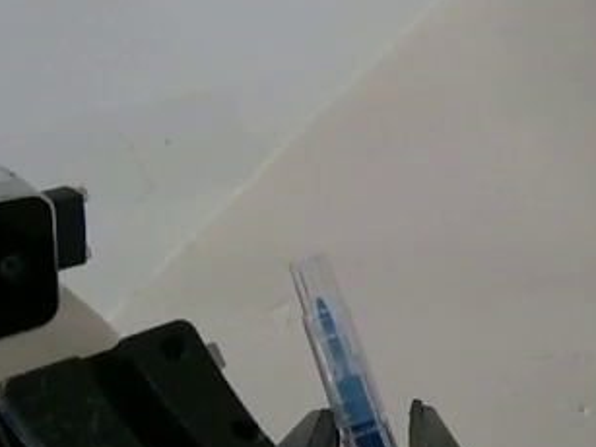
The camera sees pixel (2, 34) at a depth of 80 cm.
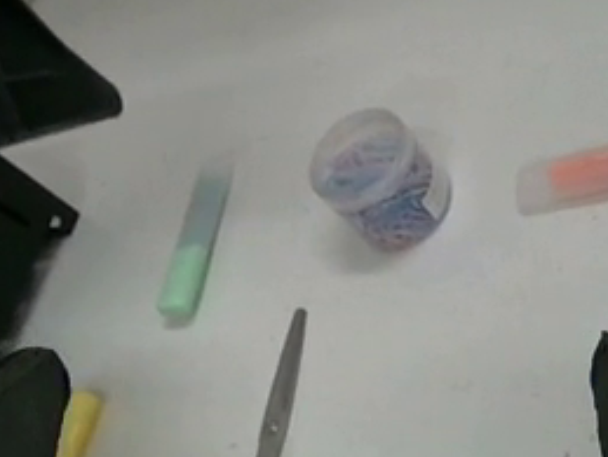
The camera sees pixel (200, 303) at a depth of 57 cm.
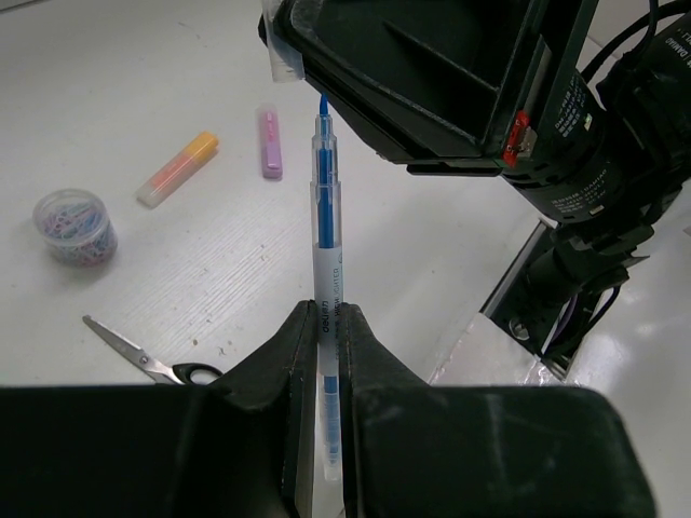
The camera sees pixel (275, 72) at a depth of 13 cm.
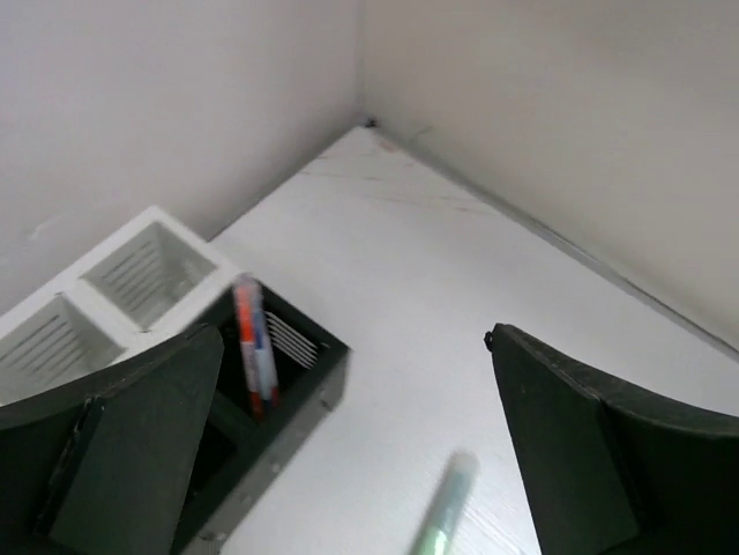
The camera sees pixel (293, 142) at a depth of 61 cm.
